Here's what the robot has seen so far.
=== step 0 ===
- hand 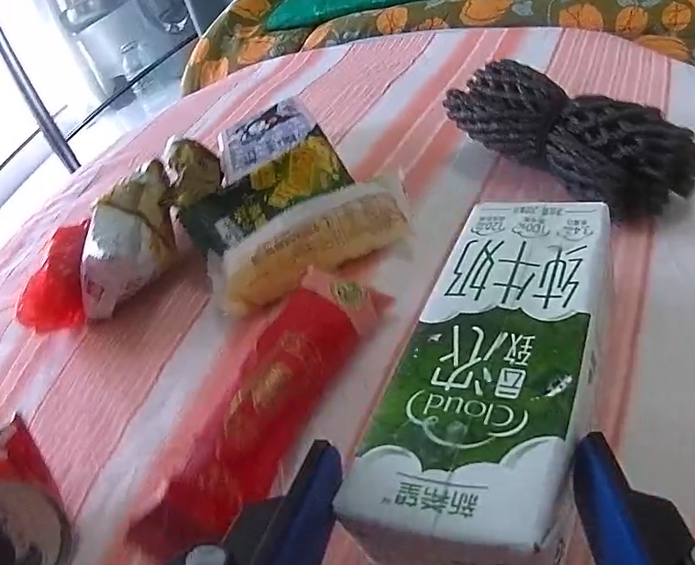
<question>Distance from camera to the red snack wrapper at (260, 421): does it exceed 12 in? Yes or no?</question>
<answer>no</answer>
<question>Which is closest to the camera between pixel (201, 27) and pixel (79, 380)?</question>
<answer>pixel (79, 380)</answer>
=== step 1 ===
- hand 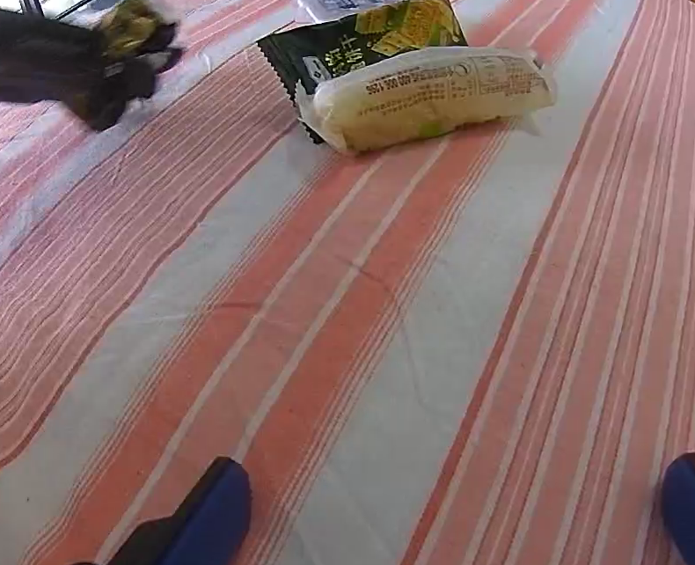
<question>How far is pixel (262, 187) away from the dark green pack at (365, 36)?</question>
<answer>3.2 in</answer>
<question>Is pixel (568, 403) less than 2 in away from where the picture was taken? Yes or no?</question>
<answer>no</answer>
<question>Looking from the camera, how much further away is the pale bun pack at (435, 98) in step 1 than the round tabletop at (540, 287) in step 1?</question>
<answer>1.6 in</answer>
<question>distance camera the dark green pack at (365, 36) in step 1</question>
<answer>8.4 in</answer>
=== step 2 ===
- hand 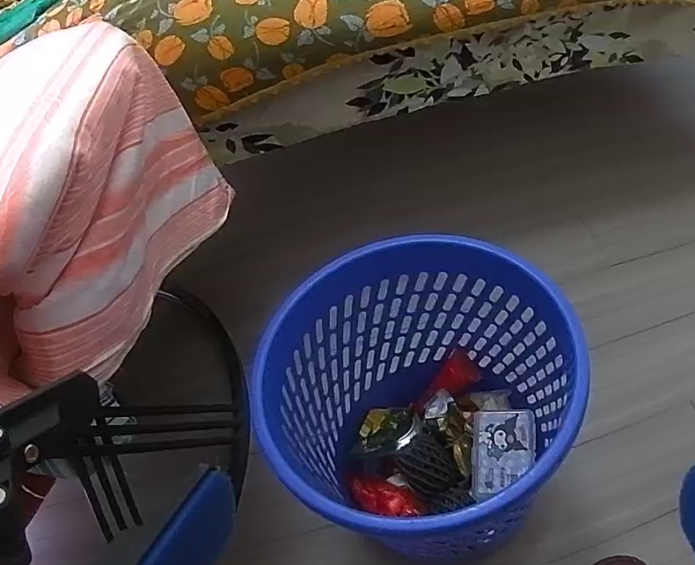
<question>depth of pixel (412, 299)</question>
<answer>20.4 in</answer>
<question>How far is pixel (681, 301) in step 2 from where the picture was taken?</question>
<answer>25.4 in</answer>
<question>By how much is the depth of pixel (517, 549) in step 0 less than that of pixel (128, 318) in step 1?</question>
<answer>2.7 in</answer>
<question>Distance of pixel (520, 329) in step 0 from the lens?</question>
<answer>5.2 in</answer>
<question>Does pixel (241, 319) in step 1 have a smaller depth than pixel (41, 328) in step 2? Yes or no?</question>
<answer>yes</answer>
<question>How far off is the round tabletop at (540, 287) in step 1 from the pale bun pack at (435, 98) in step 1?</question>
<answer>3.2 in</answer>
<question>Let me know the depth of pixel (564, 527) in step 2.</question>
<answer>20.1 in</answer>
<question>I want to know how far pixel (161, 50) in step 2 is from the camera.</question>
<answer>23.6 in</answer>
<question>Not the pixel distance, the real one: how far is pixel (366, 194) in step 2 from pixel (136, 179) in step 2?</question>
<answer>21.7 in</answer>
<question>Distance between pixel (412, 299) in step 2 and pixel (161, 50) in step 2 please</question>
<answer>17.0 in</answer>
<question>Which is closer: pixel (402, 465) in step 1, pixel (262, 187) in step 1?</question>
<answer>pixel (402, 465) in step 1</answer>
